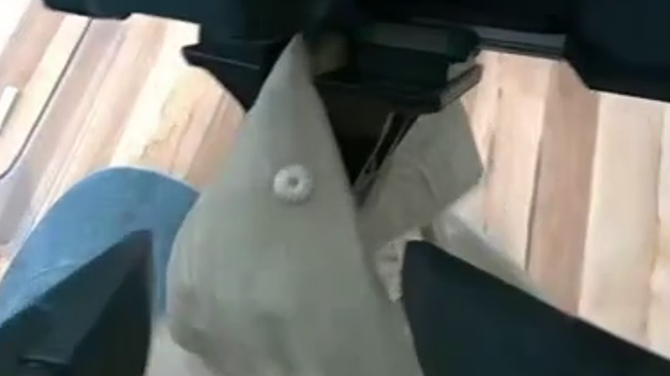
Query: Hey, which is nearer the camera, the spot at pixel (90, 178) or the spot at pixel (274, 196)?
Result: spot at pixel (274, 196)
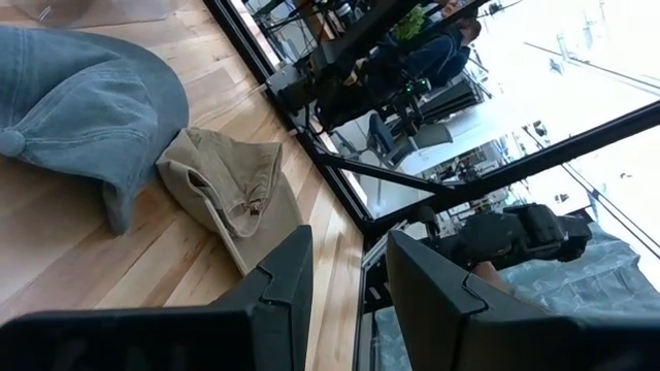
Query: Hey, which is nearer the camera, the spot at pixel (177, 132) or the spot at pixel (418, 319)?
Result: spot at pixel (418, 319)
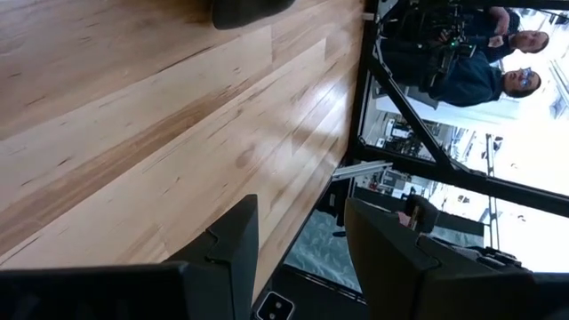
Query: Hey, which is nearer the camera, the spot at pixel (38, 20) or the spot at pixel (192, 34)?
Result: spot at pixel (38, 20)
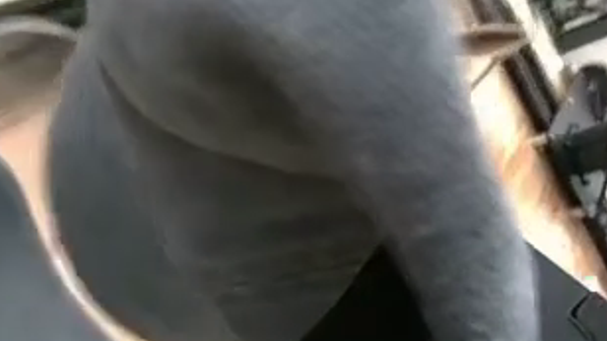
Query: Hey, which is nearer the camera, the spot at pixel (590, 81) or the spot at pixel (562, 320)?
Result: spot at pixel (562, 320)
